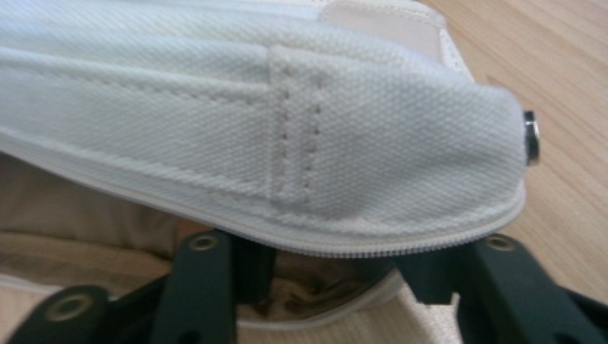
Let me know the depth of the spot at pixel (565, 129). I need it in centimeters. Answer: 13 centimeters.
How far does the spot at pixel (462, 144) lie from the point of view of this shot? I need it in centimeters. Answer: 6 centimeters.
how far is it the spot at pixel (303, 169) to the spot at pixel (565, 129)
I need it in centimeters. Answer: 13 centimeters.
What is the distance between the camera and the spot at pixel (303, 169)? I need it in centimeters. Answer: 6 centimeters.
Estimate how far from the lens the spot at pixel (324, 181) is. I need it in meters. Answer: 0.06 meters.
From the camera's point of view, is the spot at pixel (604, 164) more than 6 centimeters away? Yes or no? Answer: Yes.
